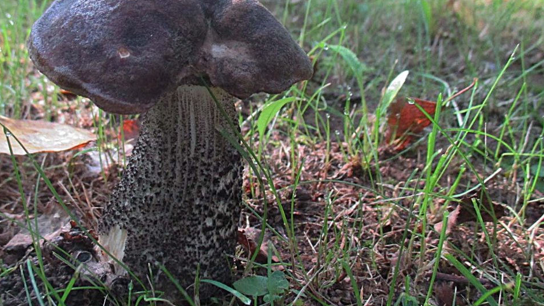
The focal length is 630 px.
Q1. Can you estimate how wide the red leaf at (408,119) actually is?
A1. approximately 3.0 cm

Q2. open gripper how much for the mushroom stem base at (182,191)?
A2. approximately 4.9 cm

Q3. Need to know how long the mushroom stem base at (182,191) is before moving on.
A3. approximately 8.1 cm

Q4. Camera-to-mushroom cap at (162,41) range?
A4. approximately 21.5 cm

